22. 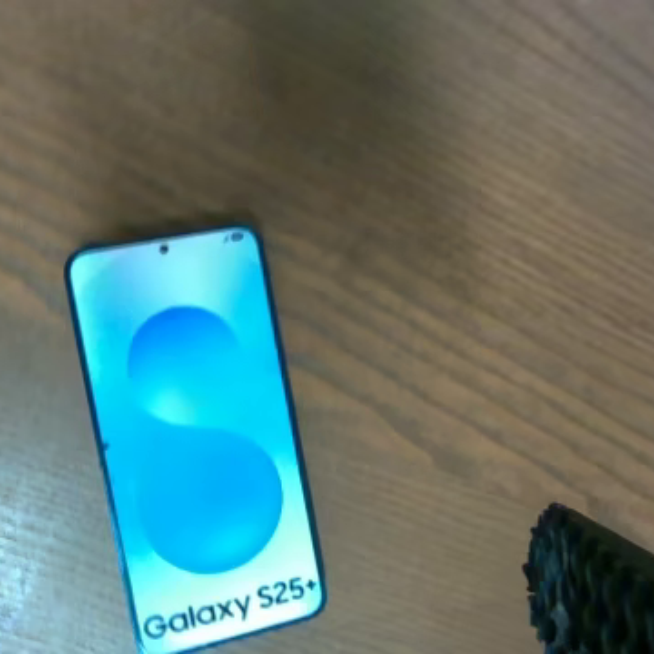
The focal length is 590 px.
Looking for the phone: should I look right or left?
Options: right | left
left
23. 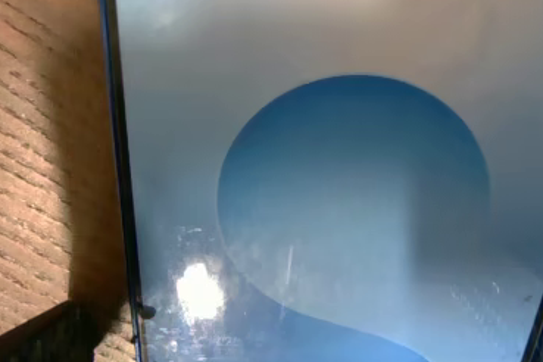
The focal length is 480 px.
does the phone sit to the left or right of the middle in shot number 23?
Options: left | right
right
